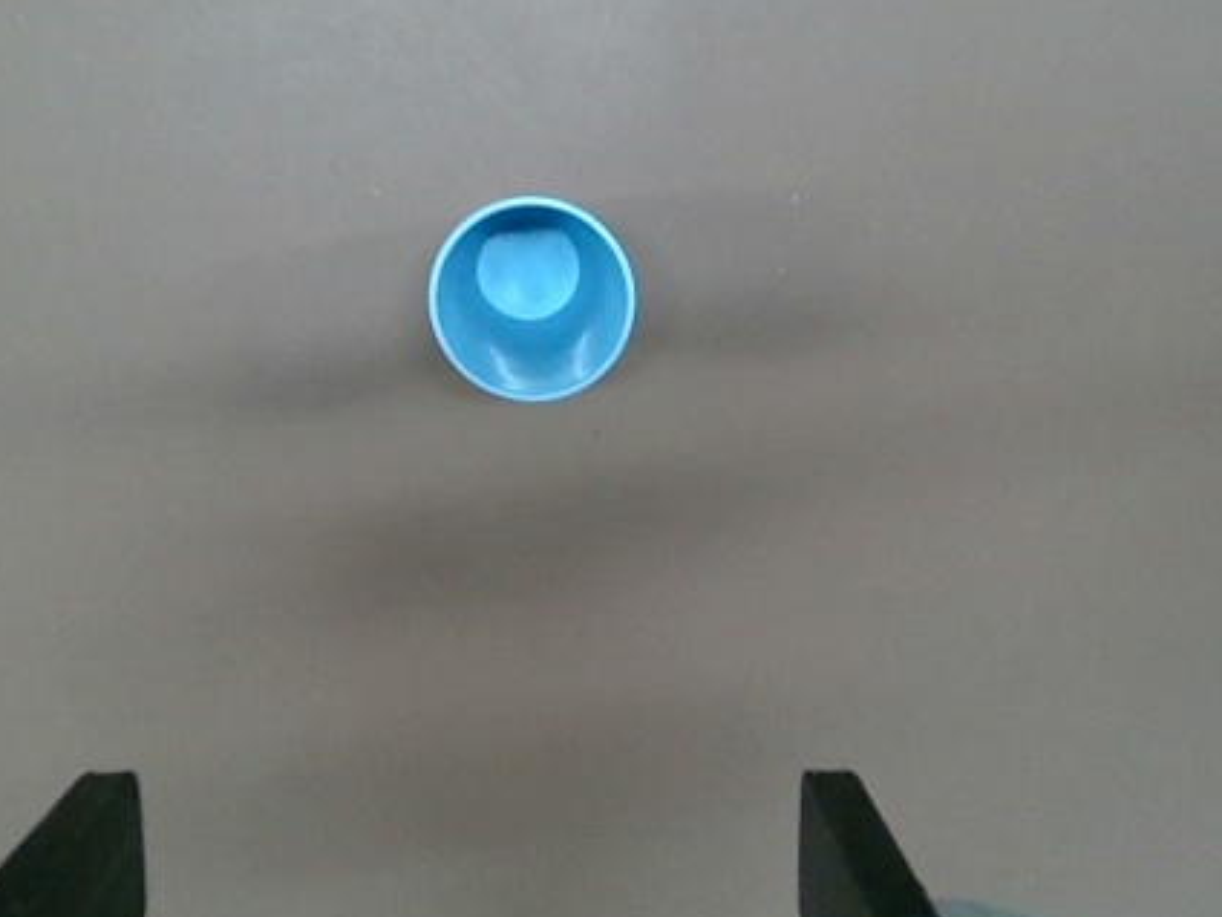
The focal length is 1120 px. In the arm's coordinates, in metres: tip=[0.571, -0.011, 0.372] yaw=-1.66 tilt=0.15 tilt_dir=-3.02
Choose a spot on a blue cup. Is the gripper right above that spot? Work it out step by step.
Blue cup: pixel (531, 295)
Where the gripper would land: (497, 329)
Offset right in the picture ≈ 0.017 m
Offset up in the picture ≈ 0.013 m
Picture right, in the arm's axes = (cos(yaw), sin(yaw)) = (cos(-1.66), sin(-1.66)) = (-0.089, -0.996)
Picture up, in the arm's axes = (-sin(yaw), cos(yaw)) = (0.996, -0.089)
Move = offset right · picture right + offset up · picture up = 0.017 · (-0.089, -0.996) + 0.013 · (0.996, -0.089) = (0.011, -0.018) m
New position = tip + move = (0.571, -0.011) + (0.011, -0.018) = (0.582, -0.029) m
Length of the move = √(0.011² + (-0.018)²) = 0.021 m
Lined up (within 0.02 m)? 0.021 ≥ 0.02, so no
